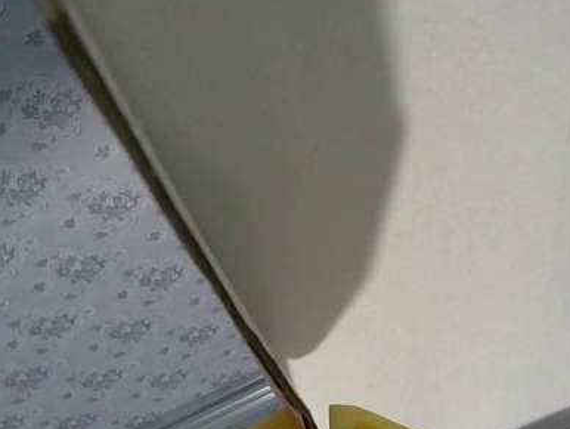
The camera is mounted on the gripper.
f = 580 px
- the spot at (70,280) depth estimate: 62.5cm
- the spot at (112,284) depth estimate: 64.8cm
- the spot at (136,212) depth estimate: 60.1cm
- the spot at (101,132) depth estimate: 53.8cm
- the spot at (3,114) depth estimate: 50.1cm
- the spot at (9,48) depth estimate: 47.2cm
